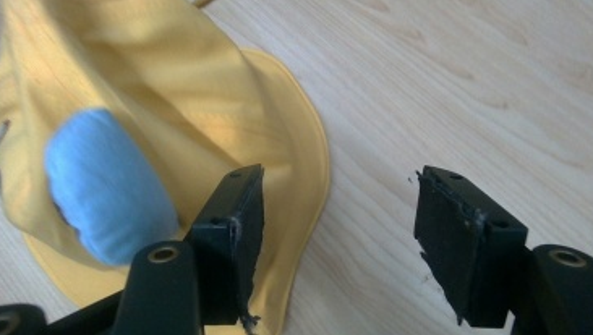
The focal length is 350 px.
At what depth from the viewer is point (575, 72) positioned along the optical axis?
26.7cm

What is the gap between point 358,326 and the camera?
205 mm

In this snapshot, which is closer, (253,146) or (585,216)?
(253,146)

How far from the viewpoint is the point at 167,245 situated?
2.78 inches

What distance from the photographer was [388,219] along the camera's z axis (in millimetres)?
226

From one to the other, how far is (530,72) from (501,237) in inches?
10.12

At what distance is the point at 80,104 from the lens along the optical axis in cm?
10.9

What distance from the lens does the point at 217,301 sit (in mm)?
75

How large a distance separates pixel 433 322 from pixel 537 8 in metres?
0.265

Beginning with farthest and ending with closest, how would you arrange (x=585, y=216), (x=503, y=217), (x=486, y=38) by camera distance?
(x=486, y=38)
(x=585, y=216)
(x=503, y=217)

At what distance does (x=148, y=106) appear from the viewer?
14.5cm

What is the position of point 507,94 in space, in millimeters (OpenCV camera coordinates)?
(158, -54, 259)

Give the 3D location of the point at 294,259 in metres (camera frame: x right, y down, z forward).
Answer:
(-0.001, 0.054, 0.206)

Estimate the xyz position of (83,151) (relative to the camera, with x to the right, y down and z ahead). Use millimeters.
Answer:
(-55, -4, 92)

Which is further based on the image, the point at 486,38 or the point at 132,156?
the point at 486,38

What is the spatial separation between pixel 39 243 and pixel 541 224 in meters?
0.317

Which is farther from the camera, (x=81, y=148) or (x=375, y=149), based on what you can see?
(x=375, y=149)

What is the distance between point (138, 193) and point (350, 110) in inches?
7.03

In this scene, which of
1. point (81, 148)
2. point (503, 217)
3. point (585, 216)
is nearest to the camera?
point (503, 217)

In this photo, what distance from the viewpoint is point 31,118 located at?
109 millimetres

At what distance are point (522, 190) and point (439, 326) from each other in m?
0.109

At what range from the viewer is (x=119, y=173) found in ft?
0.317

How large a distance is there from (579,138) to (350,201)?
176 mm
